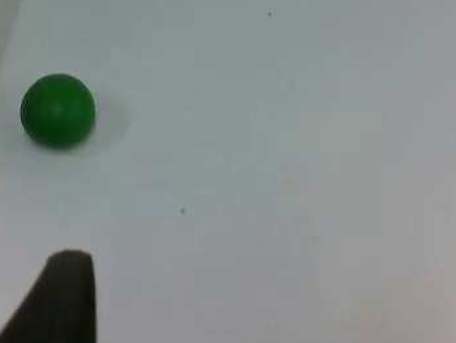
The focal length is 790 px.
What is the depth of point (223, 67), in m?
0.523
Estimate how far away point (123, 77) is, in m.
0.518
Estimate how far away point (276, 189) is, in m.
0.460
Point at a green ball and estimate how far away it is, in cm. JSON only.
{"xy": [57, 107], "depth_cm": 45.7}
